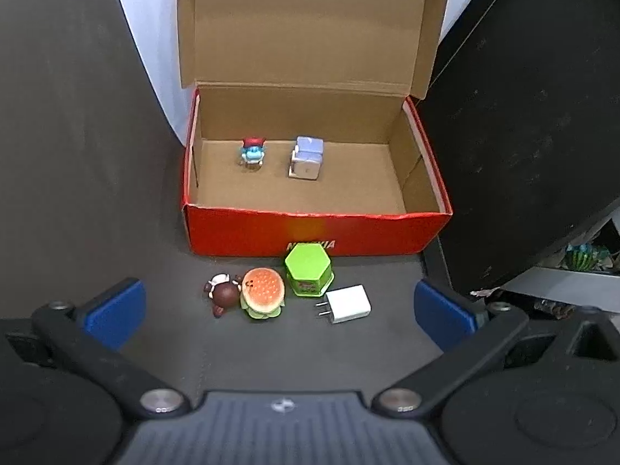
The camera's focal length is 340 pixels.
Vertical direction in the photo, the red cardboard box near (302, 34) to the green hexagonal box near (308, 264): down.
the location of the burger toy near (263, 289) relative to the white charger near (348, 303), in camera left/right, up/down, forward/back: 11 cm left, 3 cm up and 1 cm back
